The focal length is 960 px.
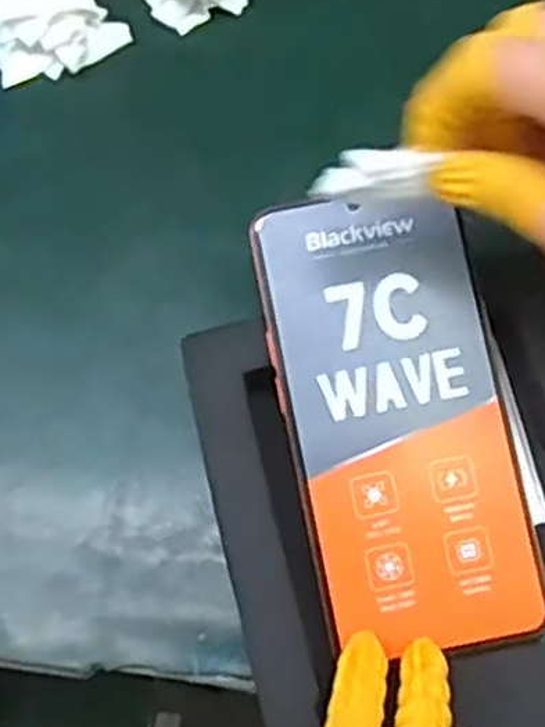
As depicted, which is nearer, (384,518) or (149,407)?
(384,518)

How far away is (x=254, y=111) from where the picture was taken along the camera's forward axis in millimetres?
425

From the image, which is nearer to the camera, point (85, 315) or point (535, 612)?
point (535, 612)

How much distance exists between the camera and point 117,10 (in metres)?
0.43

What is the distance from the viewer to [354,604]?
32.4 centimetres

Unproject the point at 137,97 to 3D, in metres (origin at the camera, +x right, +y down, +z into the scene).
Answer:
(-0.059, -0.117, 0.423)

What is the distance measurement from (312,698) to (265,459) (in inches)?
3.14

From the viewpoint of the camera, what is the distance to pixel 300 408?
334mm

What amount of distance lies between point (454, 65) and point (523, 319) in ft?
0.36

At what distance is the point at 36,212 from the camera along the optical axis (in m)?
0.41

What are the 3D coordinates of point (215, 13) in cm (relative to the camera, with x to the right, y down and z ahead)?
(-2.5, -15.7, 42.9)

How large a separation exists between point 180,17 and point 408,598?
27.1 centimetres

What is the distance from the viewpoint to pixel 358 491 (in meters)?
0.33

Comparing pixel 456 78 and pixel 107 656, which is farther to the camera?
pixel 107 656

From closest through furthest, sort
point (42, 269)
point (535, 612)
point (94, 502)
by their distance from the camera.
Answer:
point (535, 612) → point (94, 502) → point (42, 269)

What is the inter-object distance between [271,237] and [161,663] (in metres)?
0.16

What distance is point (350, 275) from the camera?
338 mm

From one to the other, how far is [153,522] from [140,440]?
0.03m

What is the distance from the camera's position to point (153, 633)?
13.62 inches

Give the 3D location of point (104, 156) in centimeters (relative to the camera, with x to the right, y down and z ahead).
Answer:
(-7.3, -9.0, 41.8)

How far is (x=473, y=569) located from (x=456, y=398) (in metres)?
0.06

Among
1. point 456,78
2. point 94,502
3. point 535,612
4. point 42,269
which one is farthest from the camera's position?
point 42,269

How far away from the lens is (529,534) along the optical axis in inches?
12.83
